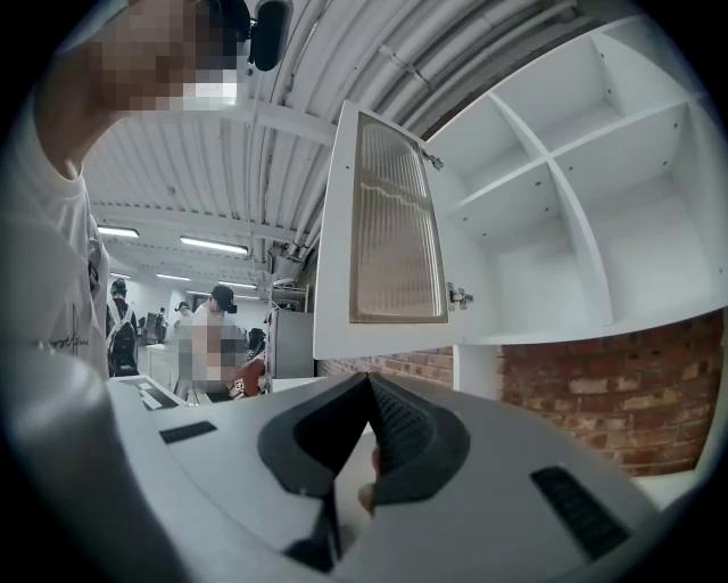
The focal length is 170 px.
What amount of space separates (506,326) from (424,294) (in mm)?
350

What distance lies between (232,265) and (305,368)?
3.310 meters

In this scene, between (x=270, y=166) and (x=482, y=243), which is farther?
(x=270, y=166)

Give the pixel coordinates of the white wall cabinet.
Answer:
(570, 229)

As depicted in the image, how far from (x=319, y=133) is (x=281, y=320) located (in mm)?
2009

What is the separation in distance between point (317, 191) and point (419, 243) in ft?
4.894

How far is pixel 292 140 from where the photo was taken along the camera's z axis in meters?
1.251

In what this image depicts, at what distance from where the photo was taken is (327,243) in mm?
230

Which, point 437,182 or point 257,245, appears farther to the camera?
point 257,245

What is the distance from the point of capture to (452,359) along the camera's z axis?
64.7cm

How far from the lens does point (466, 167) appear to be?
0.539 m

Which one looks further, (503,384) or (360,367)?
(360,367)

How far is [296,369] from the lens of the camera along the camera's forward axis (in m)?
1.959

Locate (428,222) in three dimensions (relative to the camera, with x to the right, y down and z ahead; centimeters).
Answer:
(14.0, -14.8, 36.5)

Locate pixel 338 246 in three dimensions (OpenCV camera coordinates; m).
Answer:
(-0.041, -0.058, 0.239)

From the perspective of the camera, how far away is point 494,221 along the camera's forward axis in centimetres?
40.4

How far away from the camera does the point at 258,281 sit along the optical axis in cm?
406.9

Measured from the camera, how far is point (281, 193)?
1917 millimetres
